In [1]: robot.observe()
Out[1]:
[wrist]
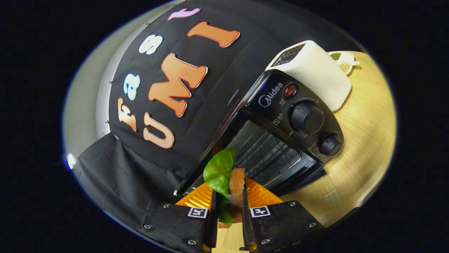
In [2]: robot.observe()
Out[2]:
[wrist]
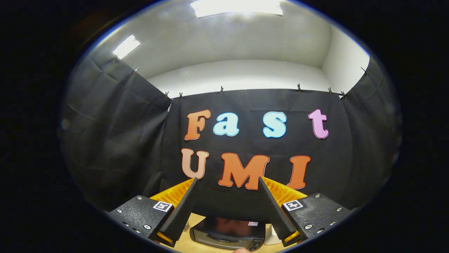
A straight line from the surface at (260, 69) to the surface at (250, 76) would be 0.301 m long.
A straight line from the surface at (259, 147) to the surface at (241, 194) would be 0.409 m long.
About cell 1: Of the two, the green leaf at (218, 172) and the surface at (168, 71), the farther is the surface at (168, 71).
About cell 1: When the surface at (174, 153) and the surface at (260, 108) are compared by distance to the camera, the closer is the surface at (260, 108).
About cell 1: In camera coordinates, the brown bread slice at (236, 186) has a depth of 0.103 m.
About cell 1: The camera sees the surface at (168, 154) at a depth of 0.816 m.
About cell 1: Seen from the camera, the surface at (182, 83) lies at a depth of 0.531 m.
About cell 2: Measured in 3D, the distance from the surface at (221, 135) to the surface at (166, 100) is 0.888 m.
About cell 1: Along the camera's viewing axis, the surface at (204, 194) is 0.096 m out.
